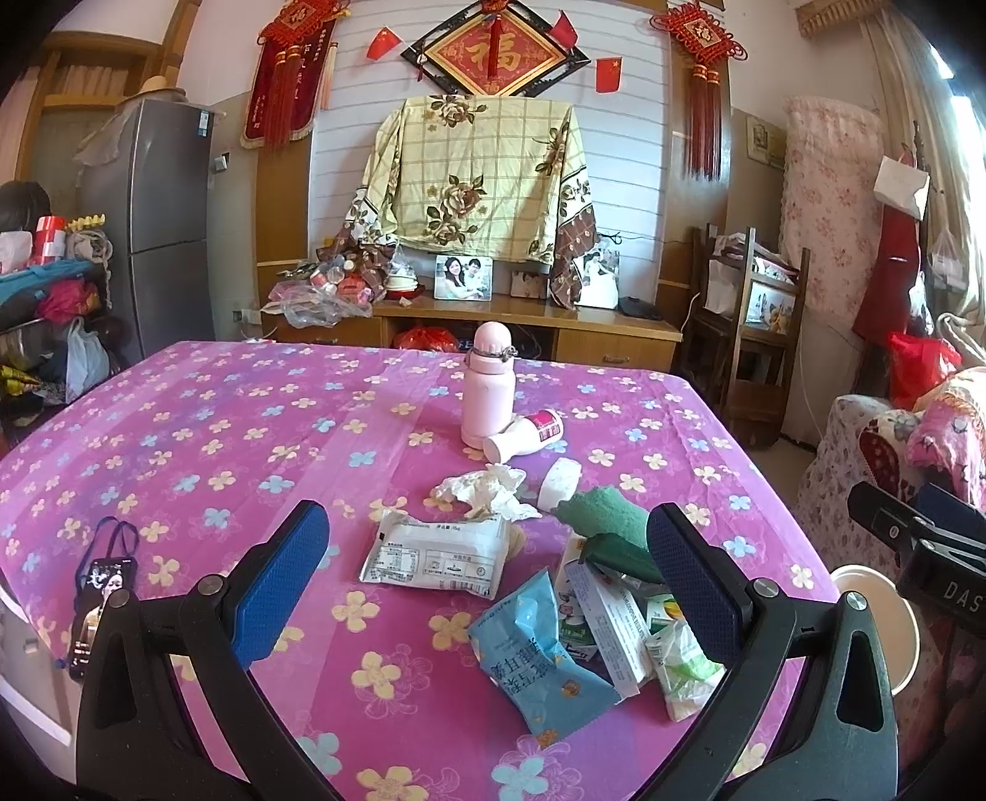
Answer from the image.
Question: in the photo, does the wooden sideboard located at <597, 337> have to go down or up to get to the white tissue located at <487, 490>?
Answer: down

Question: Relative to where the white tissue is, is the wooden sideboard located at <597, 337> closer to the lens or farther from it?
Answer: farther

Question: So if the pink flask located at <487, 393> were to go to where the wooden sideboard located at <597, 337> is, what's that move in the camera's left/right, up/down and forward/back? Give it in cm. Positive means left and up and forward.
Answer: (-44.1, 25.0, 100.0)

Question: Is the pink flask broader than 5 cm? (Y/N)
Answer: Y.

